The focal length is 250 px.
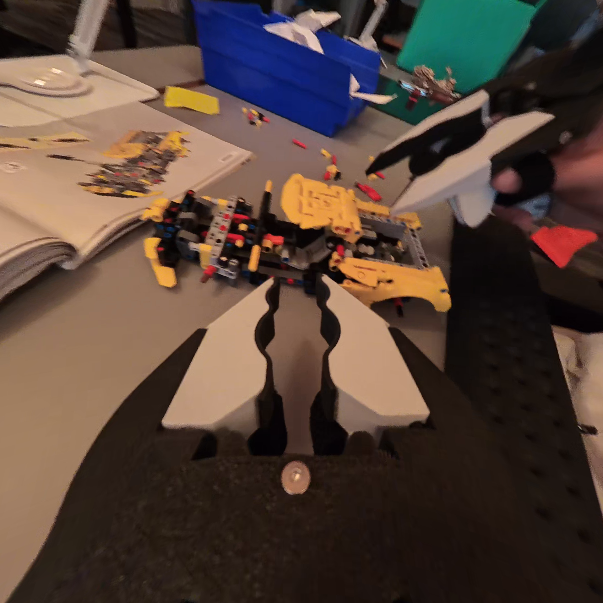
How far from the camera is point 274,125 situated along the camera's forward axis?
17.01 inches

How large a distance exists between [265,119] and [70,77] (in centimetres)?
26.9

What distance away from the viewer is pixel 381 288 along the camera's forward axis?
0.635ft

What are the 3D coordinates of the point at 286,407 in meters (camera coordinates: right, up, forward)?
(-0.010, -0.070, 0.168)

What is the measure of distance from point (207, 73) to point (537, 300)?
2.039 feet

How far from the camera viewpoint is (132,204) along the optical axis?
9.06 inches

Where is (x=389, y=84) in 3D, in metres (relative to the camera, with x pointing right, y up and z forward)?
(0.297, 0.728, 0.851)

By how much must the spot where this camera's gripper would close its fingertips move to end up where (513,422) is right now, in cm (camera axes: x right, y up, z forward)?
(14.6, -9.8, 2.2)

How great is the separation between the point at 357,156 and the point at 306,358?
1.284 ft

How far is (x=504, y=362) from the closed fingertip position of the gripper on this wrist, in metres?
0.185

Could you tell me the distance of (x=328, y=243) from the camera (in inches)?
7.95

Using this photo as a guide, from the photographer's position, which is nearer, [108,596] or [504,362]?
[108,596]

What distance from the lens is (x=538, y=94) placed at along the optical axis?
162mm

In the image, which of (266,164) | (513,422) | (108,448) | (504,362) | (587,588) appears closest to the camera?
(108,448)

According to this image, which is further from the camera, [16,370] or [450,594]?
[16,370]

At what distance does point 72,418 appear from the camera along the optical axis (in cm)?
13.9

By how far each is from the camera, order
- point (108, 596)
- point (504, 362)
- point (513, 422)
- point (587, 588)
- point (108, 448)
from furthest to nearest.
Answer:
point (504, 362)
point (513, 422)
point (587, 588)
point (108, 448)
point (108, 596)

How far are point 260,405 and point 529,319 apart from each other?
29.2cm

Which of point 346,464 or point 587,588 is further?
point 587,588

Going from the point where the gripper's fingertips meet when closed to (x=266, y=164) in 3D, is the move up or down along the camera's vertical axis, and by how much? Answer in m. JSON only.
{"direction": "up", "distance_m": 0.175}

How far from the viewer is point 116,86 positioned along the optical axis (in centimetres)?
37.6

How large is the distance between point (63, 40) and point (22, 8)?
63.0cm

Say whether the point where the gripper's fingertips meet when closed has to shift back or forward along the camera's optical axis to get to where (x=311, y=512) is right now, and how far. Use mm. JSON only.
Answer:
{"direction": "back", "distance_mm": 108}

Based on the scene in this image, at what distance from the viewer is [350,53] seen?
50.9cm

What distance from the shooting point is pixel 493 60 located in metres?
0.950

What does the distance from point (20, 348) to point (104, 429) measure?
153 millimetres

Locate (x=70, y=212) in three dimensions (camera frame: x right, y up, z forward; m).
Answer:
(-0.186, 0.072, 0.204)
